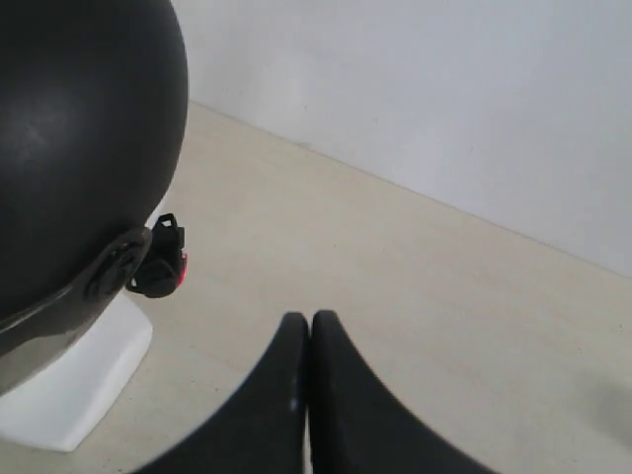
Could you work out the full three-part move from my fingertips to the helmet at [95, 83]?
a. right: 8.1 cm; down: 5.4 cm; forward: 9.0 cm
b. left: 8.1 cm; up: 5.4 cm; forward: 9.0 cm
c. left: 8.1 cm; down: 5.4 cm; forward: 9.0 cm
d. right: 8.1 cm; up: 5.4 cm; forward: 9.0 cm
b
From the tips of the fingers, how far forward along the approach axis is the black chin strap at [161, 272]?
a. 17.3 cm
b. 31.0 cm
a
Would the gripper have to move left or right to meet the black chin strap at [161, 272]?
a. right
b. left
b
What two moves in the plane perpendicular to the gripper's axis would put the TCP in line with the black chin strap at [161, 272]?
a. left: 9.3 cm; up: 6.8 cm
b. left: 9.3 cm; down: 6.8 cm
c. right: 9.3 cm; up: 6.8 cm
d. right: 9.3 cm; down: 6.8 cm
b
